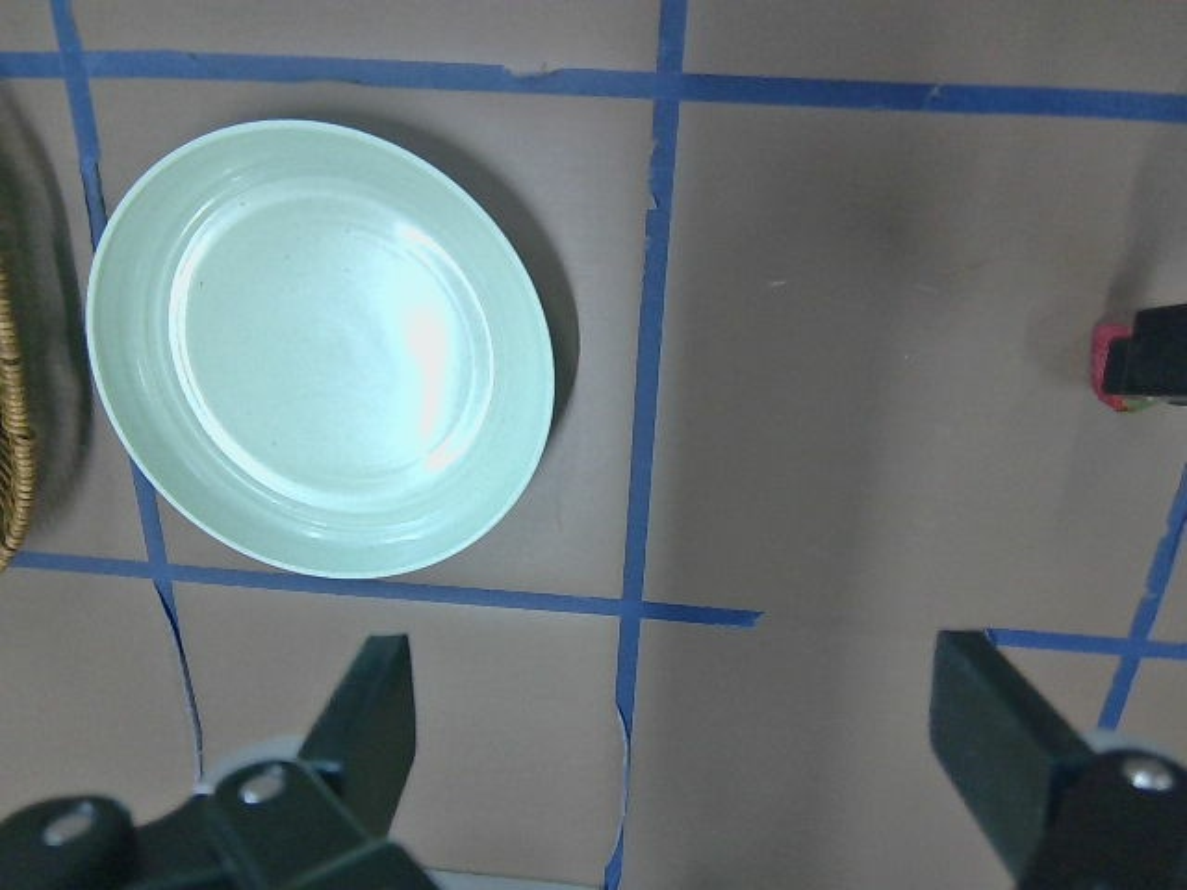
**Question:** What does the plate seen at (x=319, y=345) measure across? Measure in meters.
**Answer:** 0.197m

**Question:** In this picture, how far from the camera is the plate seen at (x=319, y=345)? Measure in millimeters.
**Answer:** 378mm

